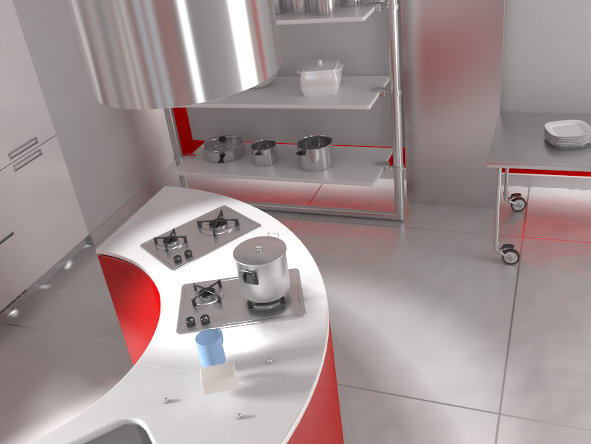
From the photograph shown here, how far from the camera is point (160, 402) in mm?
1929

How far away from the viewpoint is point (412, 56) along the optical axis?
13.3 ft

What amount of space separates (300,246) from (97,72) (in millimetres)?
1066

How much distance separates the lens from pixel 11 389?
3363 millimetres

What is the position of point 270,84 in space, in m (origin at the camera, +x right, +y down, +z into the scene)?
(-0.17, -0.92, 4.33)

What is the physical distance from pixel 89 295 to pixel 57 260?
42 centimetres

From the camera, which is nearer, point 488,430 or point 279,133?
point 488,430

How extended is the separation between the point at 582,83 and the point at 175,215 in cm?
255

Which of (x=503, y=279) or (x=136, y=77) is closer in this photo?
(x=136, y=77)

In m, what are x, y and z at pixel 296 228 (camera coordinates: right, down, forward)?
(0.01, 0.04, 4.48)

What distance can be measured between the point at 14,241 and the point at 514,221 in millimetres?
3178

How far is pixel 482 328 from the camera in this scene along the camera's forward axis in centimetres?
336

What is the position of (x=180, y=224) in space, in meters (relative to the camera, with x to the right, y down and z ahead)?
(-0.52, 0.01, 2.88)

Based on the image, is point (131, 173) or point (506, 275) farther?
point (131, 173)

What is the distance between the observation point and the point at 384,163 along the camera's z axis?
167 inches

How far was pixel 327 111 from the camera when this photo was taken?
14.9ft

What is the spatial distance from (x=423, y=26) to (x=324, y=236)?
1.47 m

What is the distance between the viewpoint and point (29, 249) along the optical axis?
4031 mm

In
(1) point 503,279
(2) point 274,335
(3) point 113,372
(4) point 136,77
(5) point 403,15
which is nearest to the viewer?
(4) point 136,77

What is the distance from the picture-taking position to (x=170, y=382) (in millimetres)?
1998

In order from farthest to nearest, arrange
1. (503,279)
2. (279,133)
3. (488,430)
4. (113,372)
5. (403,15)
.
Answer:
(279,133) > (403,15) > (503,279) > (113,372) > (488,430)

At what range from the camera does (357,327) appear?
3.48 m

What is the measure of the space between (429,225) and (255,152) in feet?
4.19
